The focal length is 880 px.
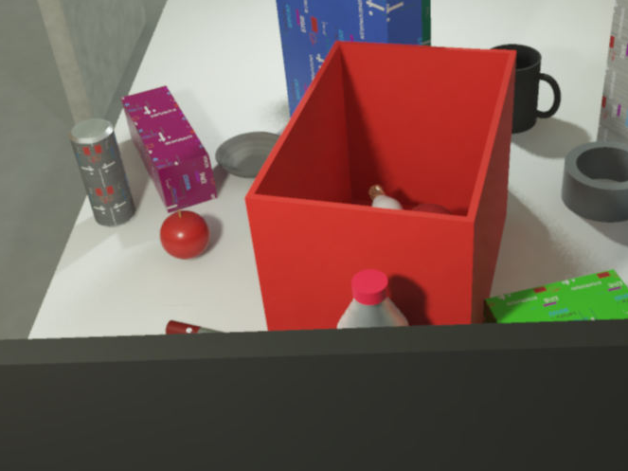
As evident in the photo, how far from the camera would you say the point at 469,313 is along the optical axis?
77.6 cm

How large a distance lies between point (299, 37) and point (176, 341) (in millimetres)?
742

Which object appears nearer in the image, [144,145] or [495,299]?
[495,299]

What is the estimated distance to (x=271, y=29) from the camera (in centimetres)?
152.6

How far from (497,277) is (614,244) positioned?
0.15 meters

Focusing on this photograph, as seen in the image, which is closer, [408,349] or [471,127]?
[408,349]

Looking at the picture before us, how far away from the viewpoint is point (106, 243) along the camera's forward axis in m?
1.10

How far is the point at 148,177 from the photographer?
3.943ft

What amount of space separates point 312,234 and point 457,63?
0.999 feet

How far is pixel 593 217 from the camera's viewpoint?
1042 millimetres

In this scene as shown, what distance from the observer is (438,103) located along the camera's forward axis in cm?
99.2

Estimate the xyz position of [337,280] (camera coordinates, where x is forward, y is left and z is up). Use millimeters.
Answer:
(798, -22, -41)

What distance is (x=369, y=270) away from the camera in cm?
73.7

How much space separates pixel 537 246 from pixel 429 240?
1.062 ft

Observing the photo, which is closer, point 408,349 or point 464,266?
point 408,349

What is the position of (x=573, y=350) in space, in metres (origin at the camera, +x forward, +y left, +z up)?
(0.466, -0.138, -0.061)

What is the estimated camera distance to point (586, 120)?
3.984ft
